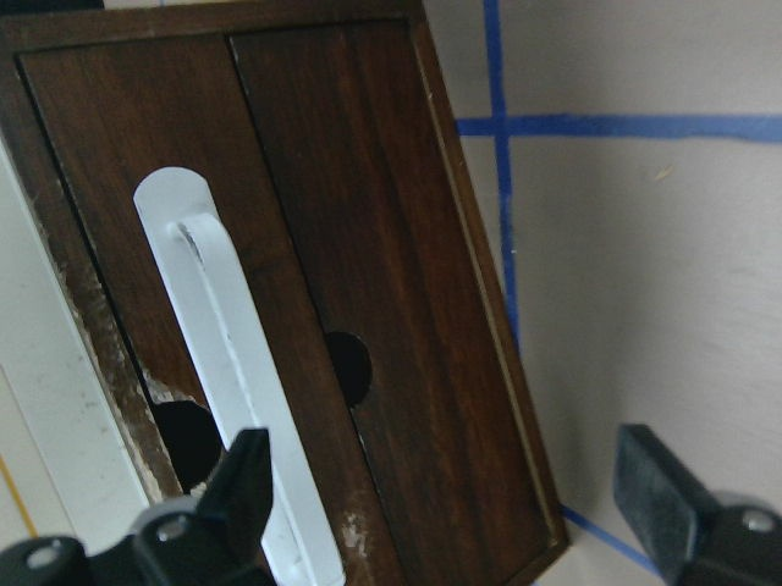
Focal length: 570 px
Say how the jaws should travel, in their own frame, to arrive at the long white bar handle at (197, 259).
93 millimetres to the left / 37 millimetres up / 72 millimetres forward
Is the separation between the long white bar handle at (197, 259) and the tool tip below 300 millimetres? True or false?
true
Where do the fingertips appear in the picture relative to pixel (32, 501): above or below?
above
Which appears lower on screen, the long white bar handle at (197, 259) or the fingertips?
the fingertips
